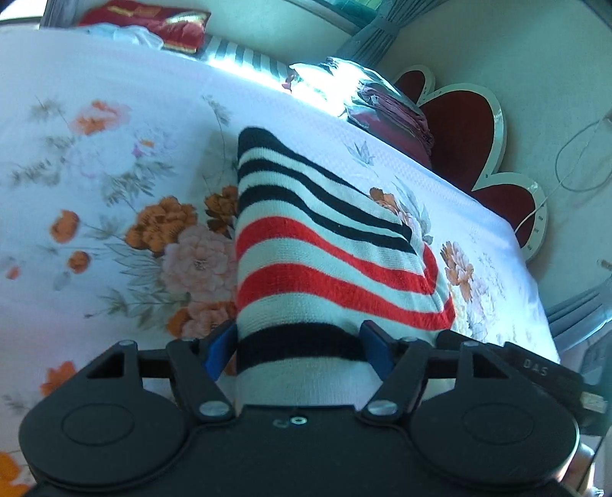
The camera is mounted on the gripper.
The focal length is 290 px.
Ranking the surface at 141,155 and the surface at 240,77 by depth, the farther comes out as the surface at 240,77.
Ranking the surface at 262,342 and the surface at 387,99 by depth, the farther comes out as the surface at 387,99.
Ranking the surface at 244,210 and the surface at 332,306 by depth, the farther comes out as the surface at 244,210.
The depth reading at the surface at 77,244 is 5.5 inches.
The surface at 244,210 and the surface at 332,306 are 3.5 inches apart.
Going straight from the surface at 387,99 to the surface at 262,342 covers 41.5 inches.
